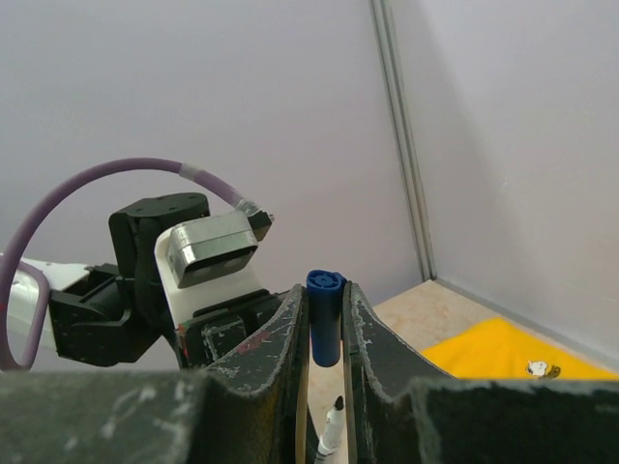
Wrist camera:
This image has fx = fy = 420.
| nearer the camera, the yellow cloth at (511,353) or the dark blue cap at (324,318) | the dark blue cap |
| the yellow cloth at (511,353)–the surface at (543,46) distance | 44.7 centimetres |
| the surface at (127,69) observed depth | 72.6 centimetres |
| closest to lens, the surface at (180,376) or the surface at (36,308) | the surface at (180,376) |
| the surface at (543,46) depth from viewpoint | 57.6 centimetres |
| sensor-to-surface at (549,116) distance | 60.0 centimetres |
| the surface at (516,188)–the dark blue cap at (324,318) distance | 67.4 centimetres |
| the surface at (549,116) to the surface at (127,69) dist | 68.6 centimetres |
